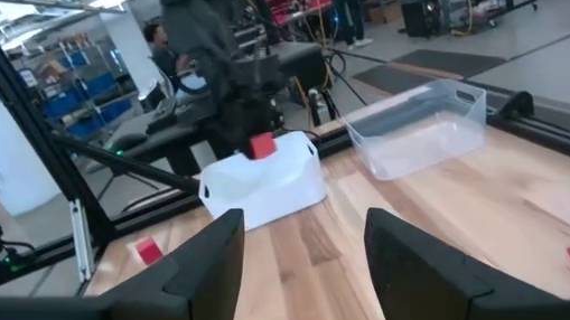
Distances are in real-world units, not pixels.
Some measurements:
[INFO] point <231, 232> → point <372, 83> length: 400 centimeters
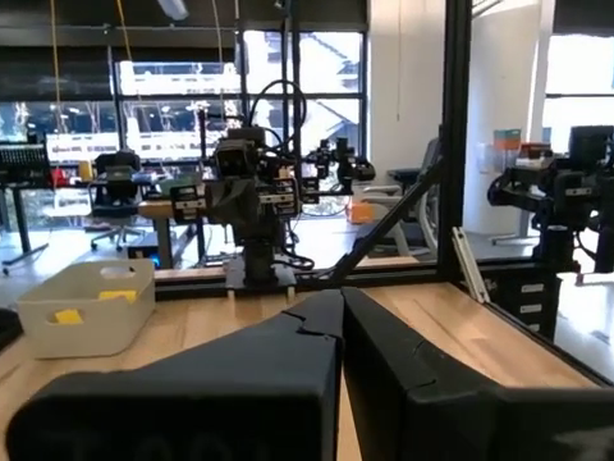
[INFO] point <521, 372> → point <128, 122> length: 417 centimeters
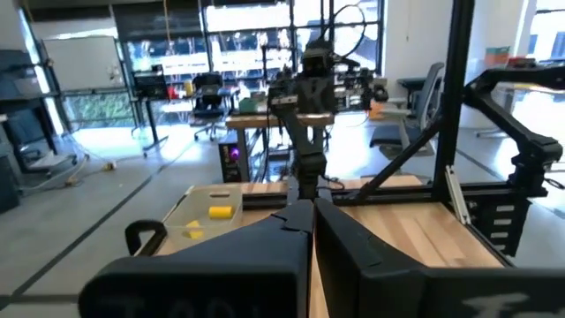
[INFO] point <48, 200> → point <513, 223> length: 360 centimeters
